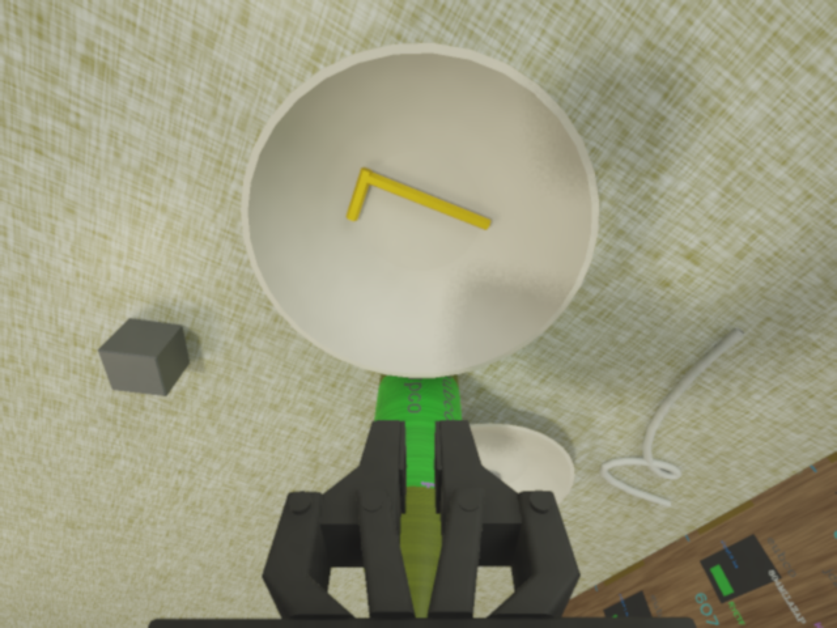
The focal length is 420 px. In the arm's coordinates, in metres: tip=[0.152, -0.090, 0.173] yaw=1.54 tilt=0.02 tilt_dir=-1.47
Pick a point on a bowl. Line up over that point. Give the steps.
Bowl: at (406, 251)
Going straight down, the gripper lands at: (423, 227)
Error right in the picture ≈ -0.010 m
Error up in the picture ≈ -0.015 m
Picture right, in the arm's axes = (cos(yaw), sin(yaw)) = (cos(1.54), sin(1.54)) = (0.031, 1.000)
Picture up, in the arm's axes = (-sin(yaw), cos(yaw)) = (-1.000, 0.031)
Move = error right * picture right + error up * picture up = -0.010 * (0.031, 1.000) + (-0.015) * (-1.000, 0.031) = (0.015, -0.010) m
New position = tip + move = (0.152, -0.090) + (0.015, -0.010) = (0.167, -0.100) m
Distance to move = sqrt(0.015^2 + (-0.010)^2) = 0.018 m
Lined up before the move (within 0.02 m)? 0.018 < 0.02, so yes
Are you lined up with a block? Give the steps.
Block: at (145, 356)
Going straight down, the gripper lands at: (423, 227)
Error right in the picture ≈ -0.167 m
Error up in the picture ≈ -0.072 m
Picture right, in the arm's axes = (cos(yaw), sin(yaw)) = (cos(1.54), sin(1.54)) = (0.031, 1.000)
Picture up, in the arm's axes = (-sin(yaw), cos(yaw)) = (-1.000, 0.031)
Move = error right * picture right + error up * picture up = -0.167 * (0.031, 1.000) + (-0.072) * (-1.000, 0.031) = (0.067, -0.169) m
New position = tip + move = (0.152, -0.090) + (0.067, -0.169) = (0.219, -0.259) m
Distance to move = sqrt(0.067^2 + (-0.169)^2) = 0.182 m
Lined up (within 0.02 m)? 0.182 >= 0.02, so no
